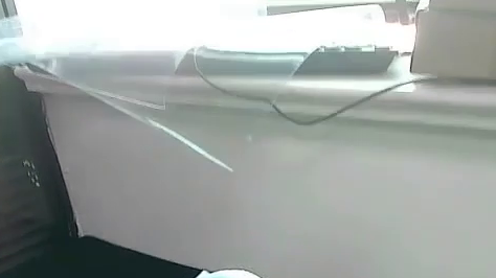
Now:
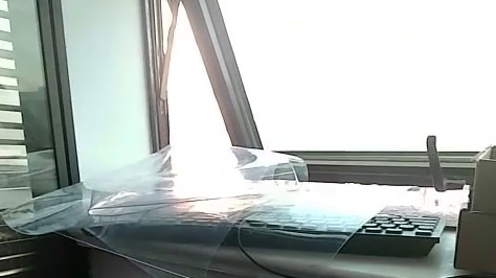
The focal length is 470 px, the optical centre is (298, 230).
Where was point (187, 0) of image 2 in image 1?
out of view
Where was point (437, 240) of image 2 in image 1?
[396, 54]
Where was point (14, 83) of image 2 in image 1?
out of view
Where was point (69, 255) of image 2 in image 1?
[20, 102]
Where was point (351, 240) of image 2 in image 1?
[309, 59]
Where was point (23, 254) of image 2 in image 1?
out of view
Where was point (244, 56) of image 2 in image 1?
out of view
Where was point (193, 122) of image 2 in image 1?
out of view
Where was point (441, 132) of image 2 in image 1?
out of view
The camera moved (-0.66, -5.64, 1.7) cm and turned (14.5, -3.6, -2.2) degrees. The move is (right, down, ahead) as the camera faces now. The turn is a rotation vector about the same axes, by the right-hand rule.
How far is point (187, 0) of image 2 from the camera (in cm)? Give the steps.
In image 1: out of view, so can't triangulate
Estimated depth ≈ 80.6 cm
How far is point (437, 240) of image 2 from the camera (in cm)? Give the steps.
In image 1: (396, 54)
Lens distortion: small
With the camera's turn undone = (396, 54) rotated by (-14.5, 3.6, 2.2) degrees = (425, 183)
Shift in y = 183 − 240 = -57 px
Pixels from centre = 183 − 230 = -47 px
Depth = (focal length × move down − pixels from centre × move ahead) ÷ shift = (470 × (-5.64) − (-47) × 1.7) ÷ (-57) = (-2650.8 − (-79.9)) ÷ (-57) = -2570.9 ÷ (-57) = 45.1 cm
